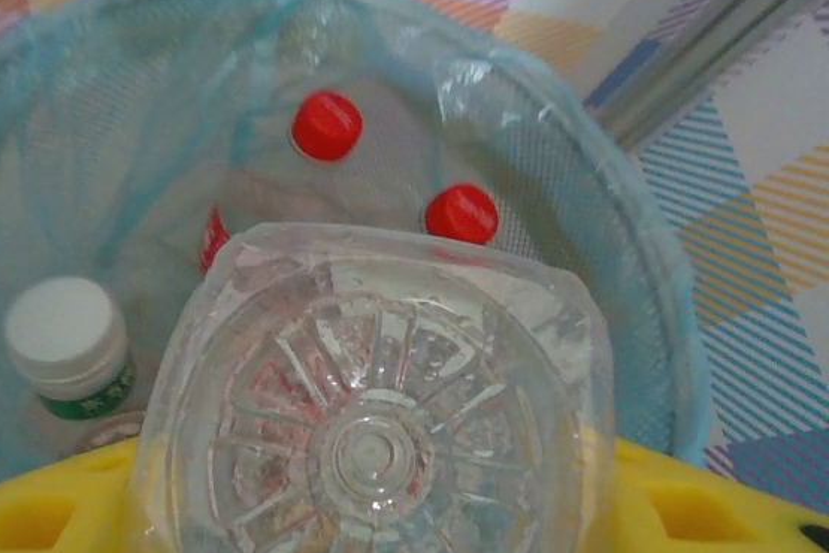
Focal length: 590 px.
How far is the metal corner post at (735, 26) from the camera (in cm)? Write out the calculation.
Real span ≈ 4.5 cm
Endpoints: (711, 2), (753, 44)
Apparent span = sqrt((753 - 711)^2 + (44 - 2)^2) = 59 px
Distance from the camera = focal length * real span / apparent span = 590 * 4.5 / 59 = 45.0 cm
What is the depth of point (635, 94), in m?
0.521
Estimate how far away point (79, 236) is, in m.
0.274
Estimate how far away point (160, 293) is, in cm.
33.0
